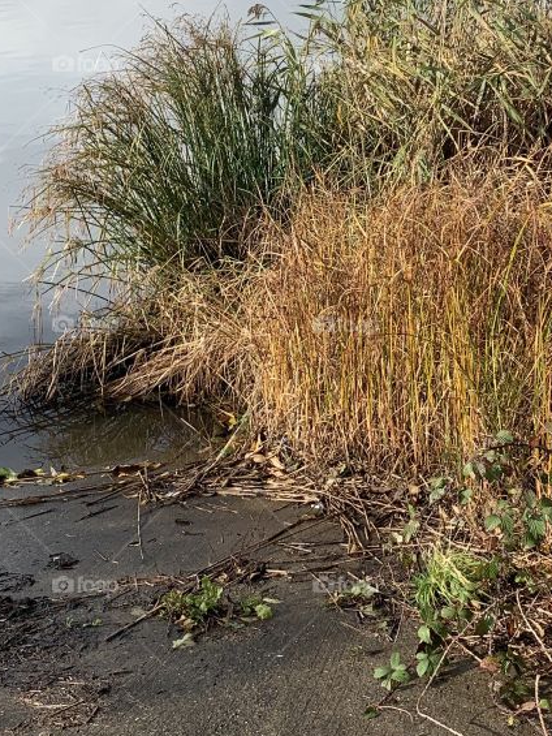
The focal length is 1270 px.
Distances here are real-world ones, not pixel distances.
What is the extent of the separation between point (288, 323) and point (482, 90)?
222 centimetres

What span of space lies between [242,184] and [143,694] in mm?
4366

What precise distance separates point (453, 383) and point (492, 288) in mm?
420

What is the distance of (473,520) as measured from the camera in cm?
427

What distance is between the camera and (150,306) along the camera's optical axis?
302 inches

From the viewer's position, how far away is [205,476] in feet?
19.5

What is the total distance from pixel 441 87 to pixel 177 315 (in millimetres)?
2018

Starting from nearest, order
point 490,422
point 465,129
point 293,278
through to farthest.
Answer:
point 490,422
point 293,278
point 465,129

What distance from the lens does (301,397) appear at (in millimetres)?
5846

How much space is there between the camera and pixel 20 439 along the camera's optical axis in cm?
724

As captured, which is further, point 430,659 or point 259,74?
point 259,74

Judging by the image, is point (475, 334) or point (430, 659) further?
point (475, 334)

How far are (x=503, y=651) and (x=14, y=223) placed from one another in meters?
5.17

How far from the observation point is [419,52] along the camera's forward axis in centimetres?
760

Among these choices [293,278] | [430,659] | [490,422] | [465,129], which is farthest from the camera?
[465,129]

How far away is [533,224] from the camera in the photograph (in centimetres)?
520

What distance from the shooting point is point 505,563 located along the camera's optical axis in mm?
4043

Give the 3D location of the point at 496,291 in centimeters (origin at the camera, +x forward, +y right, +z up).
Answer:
(509, 89, 31)

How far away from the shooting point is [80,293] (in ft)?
26.7

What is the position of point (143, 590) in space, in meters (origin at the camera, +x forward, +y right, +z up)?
(4.66, -0.47, -0.79)

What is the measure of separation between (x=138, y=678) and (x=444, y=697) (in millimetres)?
928

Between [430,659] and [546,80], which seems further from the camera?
[546,80]

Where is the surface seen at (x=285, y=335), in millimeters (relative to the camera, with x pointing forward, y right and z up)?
(5900, 46, 154)
